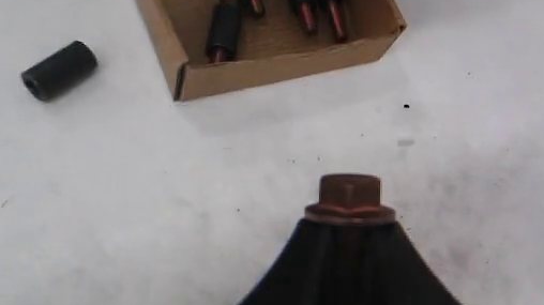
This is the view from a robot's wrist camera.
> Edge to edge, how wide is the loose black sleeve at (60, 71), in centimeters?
2
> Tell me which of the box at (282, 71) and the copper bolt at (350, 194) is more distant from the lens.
box
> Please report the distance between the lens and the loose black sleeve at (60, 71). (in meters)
0.30
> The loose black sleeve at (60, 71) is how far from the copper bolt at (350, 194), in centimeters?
26
